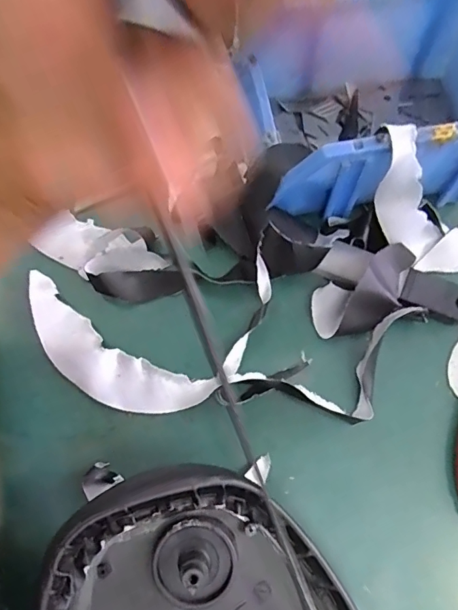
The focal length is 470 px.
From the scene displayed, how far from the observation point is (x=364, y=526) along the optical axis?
276 mm

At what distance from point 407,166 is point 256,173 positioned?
0.09 m

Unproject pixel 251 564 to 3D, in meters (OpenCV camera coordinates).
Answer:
(0.011, 0.134, 0.227)

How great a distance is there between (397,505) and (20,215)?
26.3cm

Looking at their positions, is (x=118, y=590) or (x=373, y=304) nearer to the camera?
(x=118, y=590)

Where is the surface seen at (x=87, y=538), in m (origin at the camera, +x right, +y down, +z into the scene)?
(-0.066, 0.109, 0.207)

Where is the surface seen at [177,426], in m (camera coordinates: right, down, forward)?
(-0.034, 0.080, 0.298)

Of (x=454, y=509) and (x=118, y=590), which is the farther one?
(x=454, y=509)

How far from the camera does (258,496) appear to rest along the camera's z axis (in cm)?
22.6

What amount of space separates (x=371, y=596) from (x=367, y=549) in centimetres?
2.7

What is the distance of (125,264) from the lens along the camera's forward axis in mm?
324

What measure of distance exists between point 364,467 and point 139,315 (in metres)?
0.18

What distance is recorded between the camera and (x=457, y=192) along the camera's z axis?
34.1 cm

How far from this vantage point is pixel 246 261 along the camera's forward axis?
34.1 centimetres

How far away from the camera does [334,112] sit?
387 mm

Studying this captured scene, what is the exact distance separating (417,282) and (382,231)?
43 mm

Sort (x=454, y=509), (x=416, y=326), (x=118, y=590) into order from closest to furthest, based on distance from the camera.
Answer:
(x=118, y=590), (x=454, y=509), (x=416, y=326)

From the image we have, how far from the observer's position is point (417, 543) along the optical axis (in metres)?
0.27

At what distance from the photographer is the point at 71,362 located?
0.31 m

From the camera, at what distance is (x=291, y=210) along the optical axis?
1.113 feet

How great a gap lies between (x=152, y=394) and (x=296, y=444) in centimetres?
9.9

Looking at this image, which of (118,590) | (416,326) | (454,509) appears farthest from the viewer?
(416,326)
